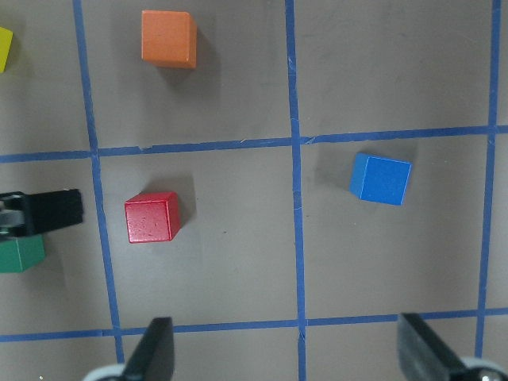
How far across, left or right, is the green cube near (21,253) from the jaws?
28.1 cm left
Relative to the gripper, how far over to the left or right is the red block near (152,216)?
12.6 cm left
What is the depth value of the yellow cube near (5,35)?
40.5 cm
What distance is the blue block near (379,178) from the robot's fingertips?
27.7 cm
